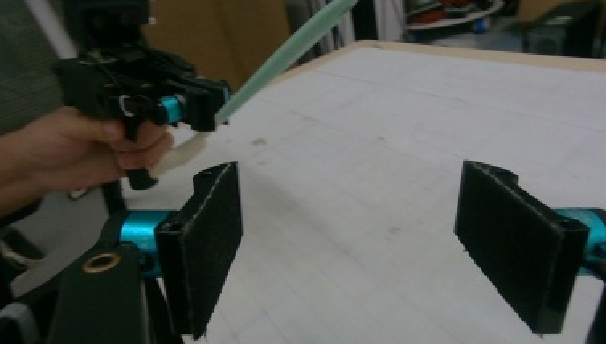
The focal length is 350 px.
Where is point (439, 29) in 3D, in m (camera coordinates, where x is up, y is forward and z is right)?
(1.196, 2.883, 1.149)

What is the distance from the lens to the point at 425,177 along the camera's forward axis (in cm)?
31.0

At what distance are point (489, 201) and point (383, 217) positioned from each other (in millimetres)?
196

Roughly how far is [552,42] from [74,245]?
2.272 meters

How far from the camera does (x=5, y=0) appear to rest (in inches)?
80.57

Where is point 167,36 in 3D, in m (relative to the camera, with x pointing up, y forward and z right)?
(0.674, 1.742, -0.668)

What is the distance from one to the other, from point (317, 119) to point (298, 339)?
309mm

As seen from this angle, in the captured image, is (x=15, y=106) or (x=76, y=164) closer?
(x=76, y=164)

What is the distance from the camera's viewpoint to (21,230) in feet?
5.959

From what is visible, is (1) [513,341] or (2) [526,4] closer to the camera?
(1) [513,341]

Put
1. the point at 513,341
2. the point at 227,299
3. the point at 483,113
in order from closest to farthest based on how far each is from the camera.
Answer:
the point at 513,341
the point at 227,299
the point at 483,113

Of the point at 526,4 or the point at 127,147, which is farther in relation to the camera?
the point at 526,4

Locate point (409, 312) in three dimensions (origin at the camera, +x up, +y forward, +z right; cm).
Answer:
(-8.5, 20.8, 6.4)

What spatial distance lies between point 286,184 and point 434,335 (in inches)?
7.94

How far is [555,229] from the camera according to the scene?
0.212 ft

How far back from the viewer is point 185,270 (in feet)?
0.225

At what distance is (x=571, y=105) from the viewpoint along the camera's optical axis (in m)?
0.351

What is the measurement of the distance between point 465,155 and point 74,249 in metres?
1.752

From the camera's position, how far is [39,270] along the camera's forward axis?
1.506 m

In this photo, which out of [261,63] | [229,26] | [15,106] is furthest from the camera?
[15,106]

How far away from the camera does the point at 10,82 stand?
2.173 metres

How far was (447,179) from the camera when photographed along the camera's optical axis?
11.87 inches

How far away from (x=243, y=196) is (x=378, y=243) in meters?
0.154
